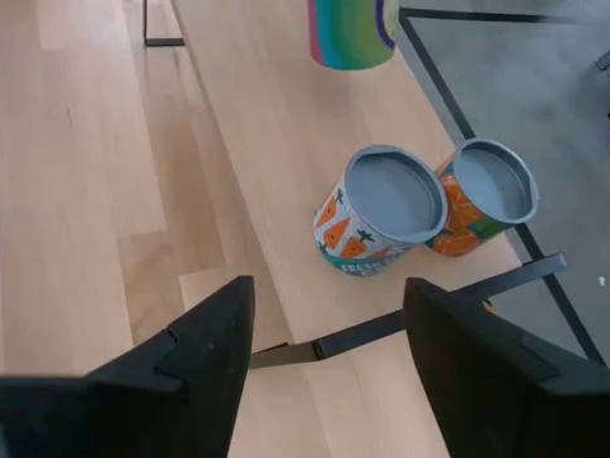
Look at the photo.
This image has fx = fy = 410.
> How far from the camera would you say the spot at column 285, row 22 is? Report lengths in cm. Just the number.
35.8
> How far from the camera would you say the spot at column 497, row 90 is? Report lengths in cm. Just the number.
217.8
> How far from the camera would you say the spot at column 559, row 234 is? Report lengths in cm. Just the number.
185.8
> How far from the camera would you say the spot at column 351, row 89 is? Report lengths in cm. Just the number.
34.7
> How far from the camera would you say the spot at column 577, row 120 is? Report lengths in cm. Just the number.
229.3
> How far from the camera would you say the spot at column 169, row 97 is? Report lengths in cm. Just the number.
46.3
> Give me the range from the camera to the spot at column 324, row 138. Report lengths in cm. Just the number.
31.5
